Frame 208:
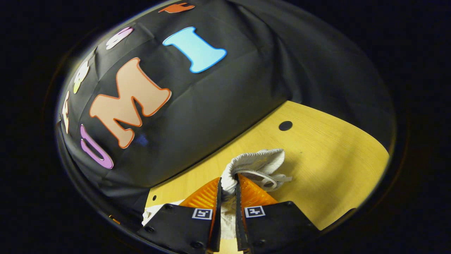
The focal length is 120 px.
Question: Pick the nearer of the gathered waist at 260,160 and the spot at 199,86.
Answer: the gathered waist at 260,160

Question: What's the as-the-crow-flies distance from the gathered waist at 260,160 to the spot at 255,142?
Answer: 29.8 centimetres

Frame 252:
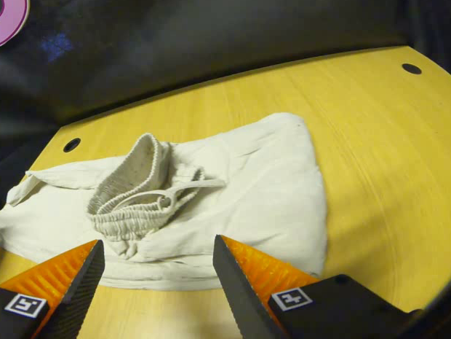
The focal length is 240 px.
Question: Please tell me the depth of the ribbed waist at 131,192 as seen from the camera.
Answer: 25.7 centimetres

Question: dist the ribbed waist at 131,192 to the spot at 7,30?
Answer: 54.1 centimetres

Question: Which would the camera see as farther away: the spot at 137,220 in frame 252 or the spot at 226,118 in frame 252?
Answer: the spot at 226,118 in frame 252

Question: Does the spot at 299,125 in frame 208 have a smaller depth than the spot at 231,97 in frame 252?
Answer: yep

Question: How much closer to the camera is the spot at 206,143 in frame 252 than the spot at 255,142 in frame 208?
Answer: 11.8 centimetres

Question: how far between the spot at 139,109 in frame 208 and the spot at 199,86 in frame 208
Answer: 29.6 centimetres

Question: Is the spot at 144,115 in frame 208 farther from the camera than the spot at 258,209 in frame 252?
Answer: yep

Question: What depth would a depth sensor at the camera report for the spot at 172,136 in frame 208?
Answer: 49.4 centimetres

